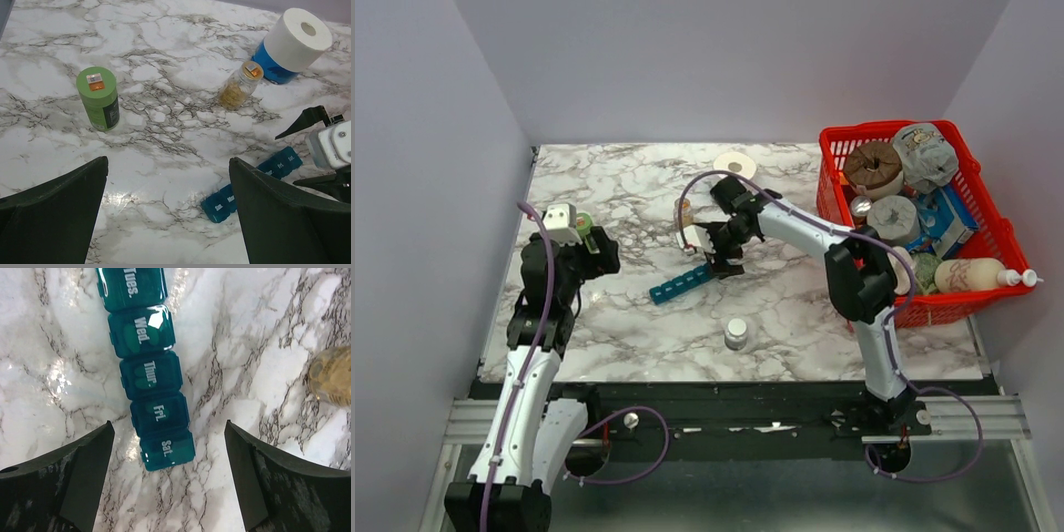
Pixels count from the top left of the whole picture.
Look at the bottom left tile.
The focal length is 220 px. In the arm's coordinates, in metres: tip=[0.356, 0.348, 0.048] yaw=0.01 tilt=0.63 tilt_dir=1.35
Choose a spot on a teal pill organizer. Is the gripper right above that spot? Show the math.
Teal pill organizer: at (148, 372)
Spot straight below the gripper: (166, 425)
Gap right in the image ≈ -0.012 m
Gap up in the image ≈ 0.039 m
Image right, in the arm's axes = (cos(yaw), sin(yaw)) = (cos(0.01), sin(0.01)) = (1.000, 0.010)
Image up, in the arm's axes = (-sin(yaw), cos(yaw)) = (-0.010, 1.000)
Move = gap right * image right + gap up * image up = -0.012 * (1.000, 0.010) + 0.039 * (-0.010, 1.000) = (-0.012, 0.039) m
Target = tip + move = (0.356, 0.348) + (-0.012, 0.039) = (0.344, 0.387) m
Distance to move = sqrt((-0.012)^2 + 0.039^2) = 0.041 m
Lined up (within 0.02 m)? 0.041 >= 0.02, so no
